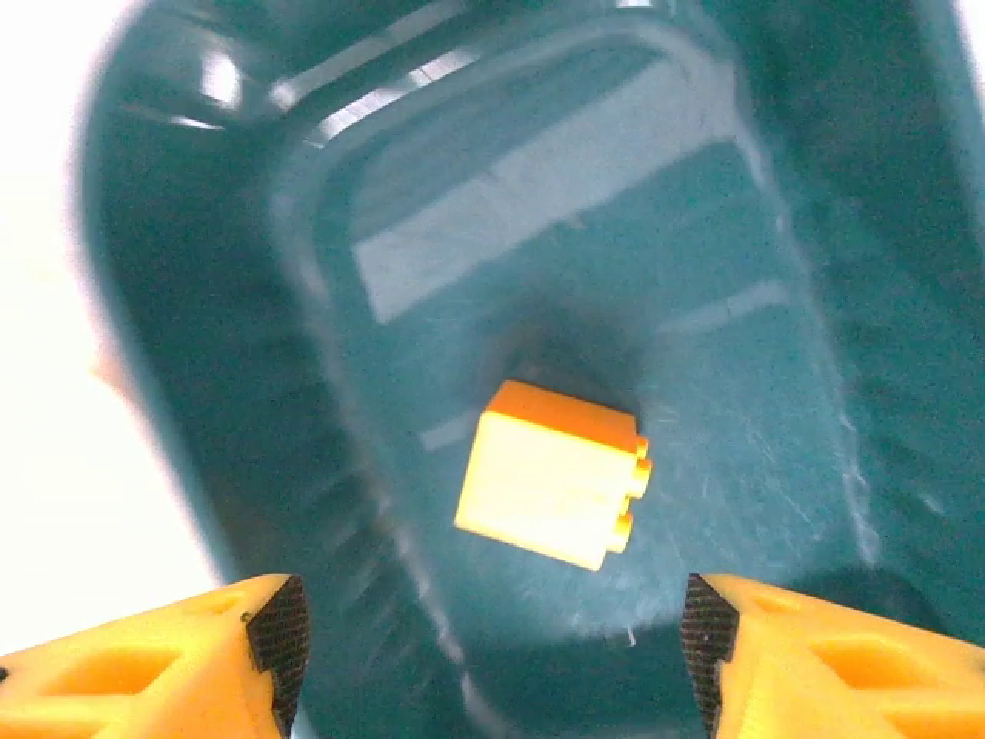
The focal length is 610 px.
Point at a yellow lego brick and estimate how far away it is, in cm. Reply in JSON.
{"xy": [559, 465], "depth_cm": 14.8}
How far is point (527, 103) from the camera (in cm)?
16.3
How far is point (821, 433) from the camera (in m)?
0.17
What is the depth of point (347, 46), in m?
0.14
